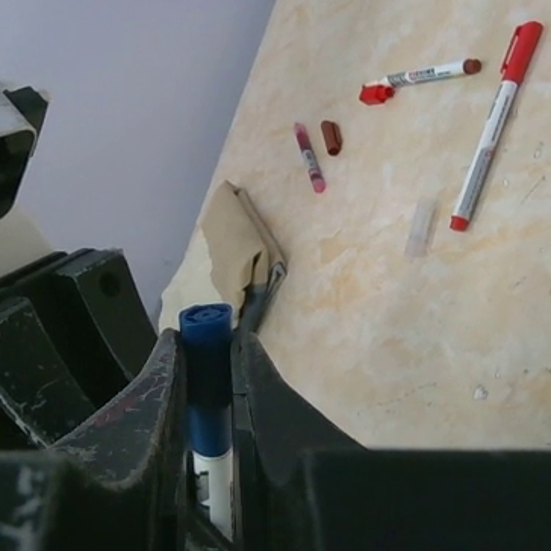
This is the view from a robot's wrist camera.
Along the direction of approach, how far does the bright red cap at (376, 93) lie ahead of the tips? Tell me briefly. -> The bright red cap at (376, 93): 354 millimeters.
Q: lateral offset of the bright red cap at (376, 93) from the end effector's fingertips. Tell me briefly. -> From here, 126 millimeters right.
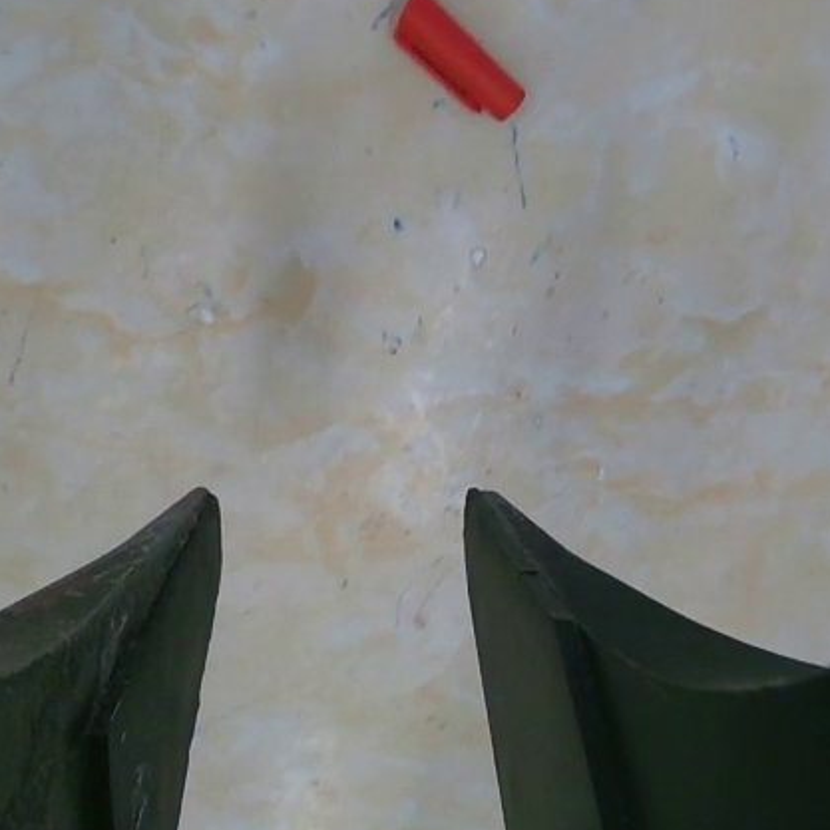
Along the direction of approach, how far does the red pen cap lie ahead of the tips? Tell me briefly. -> The red pen cap: 126 millimeters.
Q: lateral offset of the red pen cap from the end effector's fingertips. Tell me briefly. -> From here, 22 millimeters right.
